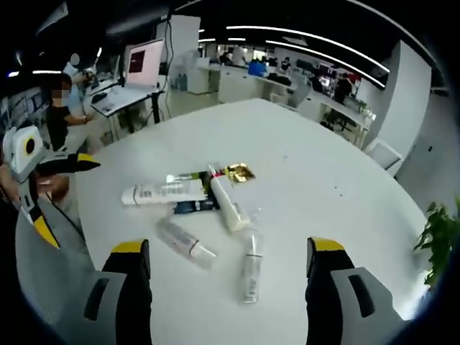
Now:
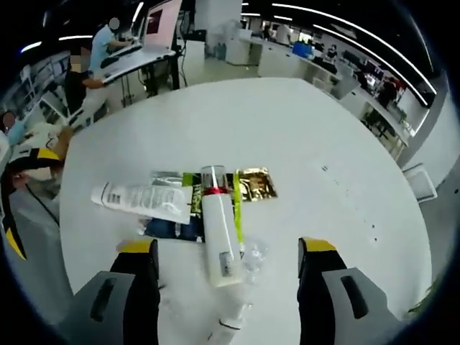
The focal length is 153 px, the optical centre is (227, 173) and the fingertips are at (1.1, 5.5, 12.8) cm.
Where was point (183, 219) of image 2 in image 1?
[201, 198]
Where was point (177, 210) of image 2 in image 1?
[195, 193]
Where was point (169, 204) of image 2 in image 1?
[189, 190]
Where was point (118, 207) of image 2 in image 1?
[148, 200]
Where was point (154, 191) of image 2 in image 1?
[176, 184]
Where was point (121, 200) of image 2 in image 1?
[152, 193]
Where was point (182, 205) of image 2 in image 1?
[197, 190]
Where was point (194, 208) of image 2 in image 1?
[205, 191]
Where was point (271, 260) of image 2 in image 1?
[265, 219]
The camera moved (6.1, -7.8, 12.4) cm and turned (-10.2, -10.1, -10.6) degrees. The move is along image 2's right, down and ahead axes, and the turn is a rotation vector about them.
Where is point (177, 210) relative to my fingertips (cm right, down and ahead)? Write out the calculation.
Same point in image 1: (195, 193)
Lens distortion: small
Corrected for the turn = (195, 193) rotated by (10.2, 10.1, 10.6) degrees = (222, 162)
Shift in y = 162 - 210 = -48 px
Pixels from centre = 162 - 173 = -11 px
Depth = (focal length * move down - pixels from centre * move ahead) / shift = (153 * (-7.8) - (-11) * 12.4) / (-48) = (-1193.4 - (-136.4)) / (-48) = -1057 / (-48) = 22.0 cm
Right of the camera ~ -7.7 cm
Down from the camera ~ 5.7 cm
Offset = (right, down, depth) - fingertips = (-7.7, 5.7, 22.0) - (1.1, 5.5, 12.8) = (-8.8, 0.2, 9.2) cm
Would closing now pinch that exact spot? no
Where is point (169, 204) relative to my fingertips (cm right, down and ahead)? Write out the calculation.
Same point in image 1: (189, 190)
Lens distortion: small
Corrected for the turn = (189, 190) rotated by (10.2, 10.1, 10.6) degrees = (217, 158)
Shift in x = 217 - 169 = 48 px
Pixels from centre = 217 - 227 = -10 px
Depth = (focal length * move right - pixels from centre * move ahead) / shift = (153 * 6.1 - (-10) * 12.4) / 48 = (933.3 - (-124)) / 48 = 1057.3 / 48 = 22.0 cm
Right of the camera ~ -8.9 cm
Down from the camera ~ 4.8 cm
Offset = (right, down, depth) - fingertips = (-8.9, 4.8, 22.0) - (1.1, 5.5, 12.8) = (-10.0, -0.7, 9.2) cm
Would closing now pinch that exact spot? no
